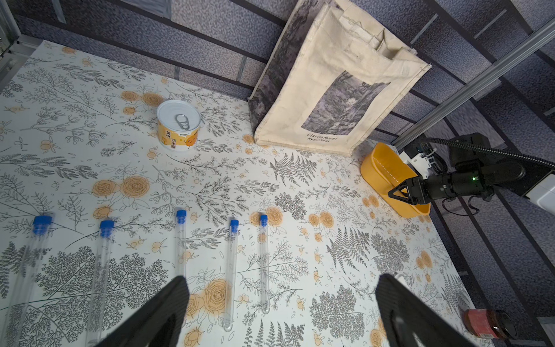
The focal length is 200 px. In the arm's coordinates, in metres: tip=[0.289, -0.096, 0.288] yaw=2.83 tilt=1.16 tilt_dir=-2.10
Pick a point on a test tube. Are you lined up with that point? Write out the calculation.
Test tube: at (232, 256)
Going straight down, the gripper lands at: (201, 313)
Offset right in the picture ≈ 0.033 m
Offset up in the picture ≈ 0.080 m
Picture right, in the arm's axes = (cos(yaw), sin(yaw)) = (cos(2.83), sin(2.83)) = (-0.952, 0.307)
Picture up, in the arm's axes = (-sin(yaw), cos(yaw)) = (-0.307, -0.952)
Move = offset right * picture right + offset up * picture up = 0.033 * (-0.952, 0.307) + 0.080 * (-0.307, -0.952) = (-0.056, -0.066) m
Goal = tip + move = (0.289, -0.096) + (-0.056, -0.066) = (0.233, -0.162) m
Distance to move = sqrt((-0.056)^2 + (-0.066)^2) = 0.087 m
Lined up (within 0.02 m)? 0.087 >= 0.02, so no
